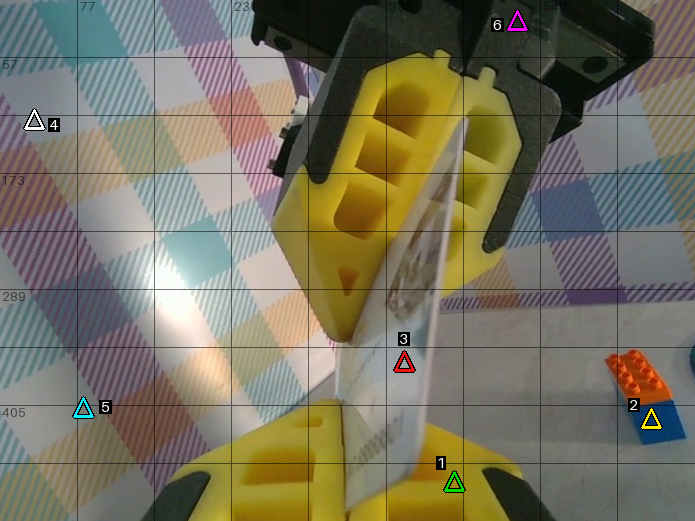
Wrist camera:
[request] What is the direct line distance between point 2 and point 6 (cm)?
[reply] 38.6 cm
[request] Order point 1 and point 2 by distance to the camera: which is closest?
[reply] point 1
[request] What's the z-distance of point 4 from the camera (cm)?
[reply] 55.4 cm
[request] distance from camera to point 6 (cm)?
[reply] 9.3 cm
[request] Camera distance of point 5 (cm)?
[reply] 54.5 cm
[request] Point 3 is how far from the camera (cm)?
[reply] 5.6 cm
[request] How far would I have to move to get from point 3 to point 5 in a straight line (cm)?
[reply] 62.5 cm
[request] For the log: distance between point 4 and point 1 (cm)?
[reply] 68.7 cm
